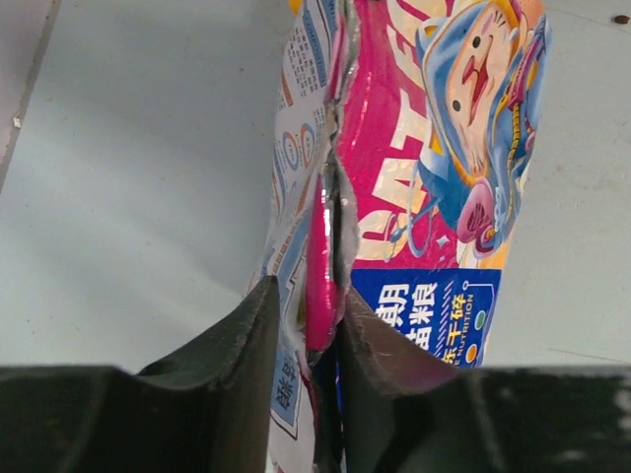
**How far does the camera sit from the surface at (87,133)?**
It's about 48.8 cm away.

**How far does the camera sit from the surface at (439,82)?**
It's about 16.3 cm away.

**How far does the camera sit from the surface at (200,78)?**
It's about 44.6 cm away.

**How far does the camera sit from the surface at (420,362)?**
It's about 7.8 cm away.

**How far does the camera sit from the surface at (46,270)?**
It's about 51.8 cm away.

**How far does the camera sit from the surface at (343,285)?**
It's about 11.7 cm away.

